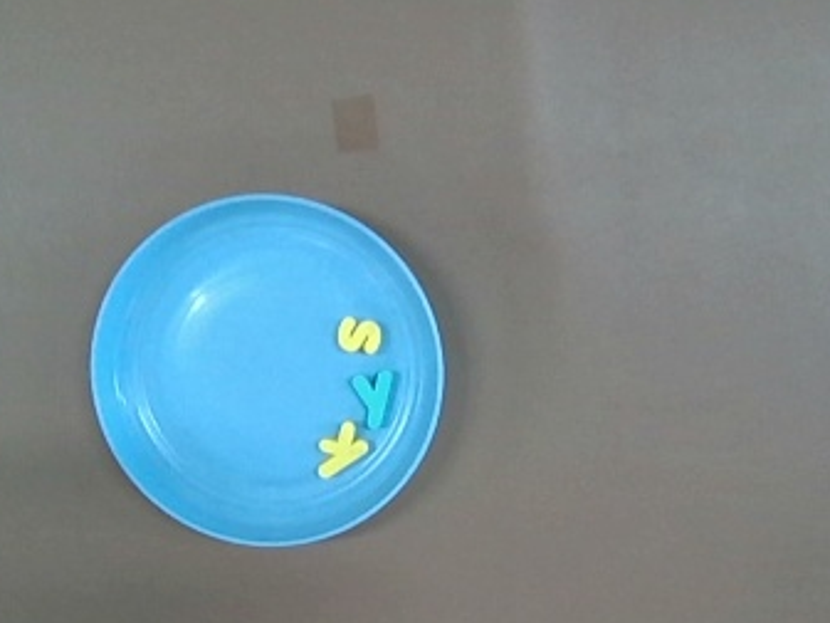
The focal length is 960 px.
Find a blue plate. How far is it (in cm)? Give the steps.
Location: (226, 372)
Opposite edges: (92, 370), (443, 370)
Apparent size = 443 - 92 = 351 px
Physical size ~ 19.7 cm
Depth = focal length * physical size / apparent size = 960 * 19.7 / 351 = 53.9 cm
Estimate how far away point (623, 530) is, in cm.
57.5
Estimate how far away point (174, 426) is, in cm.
56.0
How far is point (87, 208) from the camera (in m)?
0.55
